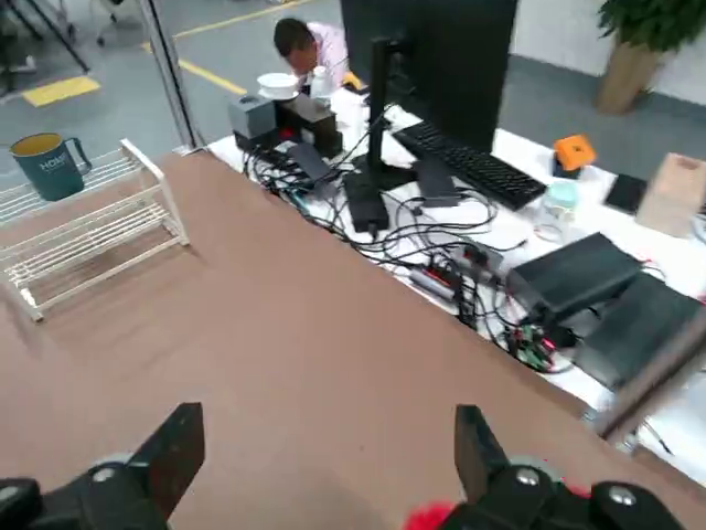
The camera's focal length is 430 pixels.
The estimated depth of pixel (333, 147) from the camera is 115 cm.
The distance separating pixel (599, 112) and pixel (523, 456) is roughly 319 cm.
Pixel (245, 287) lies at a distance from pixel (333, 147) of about 51 cm.
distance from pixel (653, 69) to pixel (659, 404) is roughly 312 cm
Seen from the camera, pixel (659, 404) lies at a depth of 53 cm.
